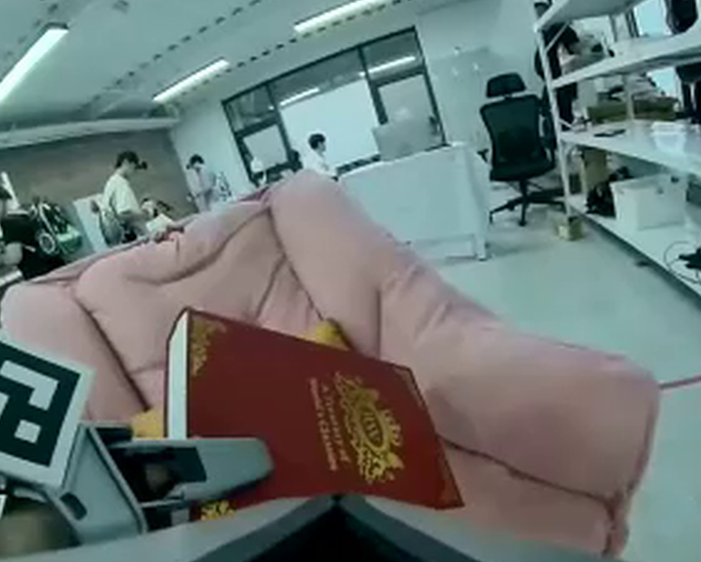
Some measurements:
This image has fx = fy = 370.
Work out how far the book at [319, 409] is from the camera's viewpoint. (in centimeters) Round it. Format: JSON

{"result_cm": 29}

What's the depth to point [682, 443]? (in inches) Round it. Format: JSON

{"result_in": 29}

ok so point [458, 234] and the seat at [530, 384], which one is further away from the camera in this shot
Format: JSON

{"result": "point [458, 234]"}

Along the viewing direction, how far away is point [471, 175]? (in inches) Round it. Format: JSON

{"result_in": 85}

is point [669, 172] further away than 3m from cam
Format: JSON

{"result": false}

